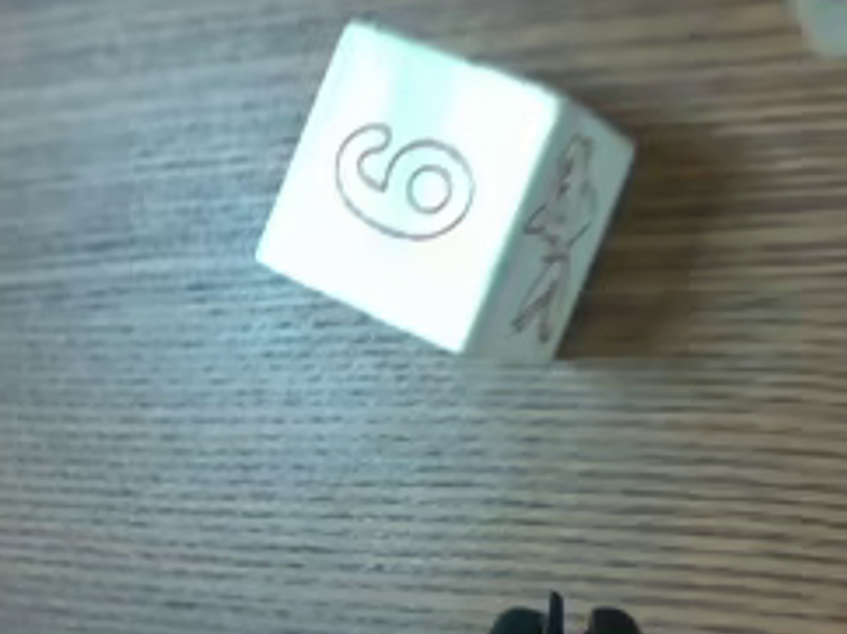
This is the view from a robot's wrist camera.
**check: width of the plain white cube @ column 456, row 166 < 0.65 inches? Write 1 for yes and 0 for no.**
0

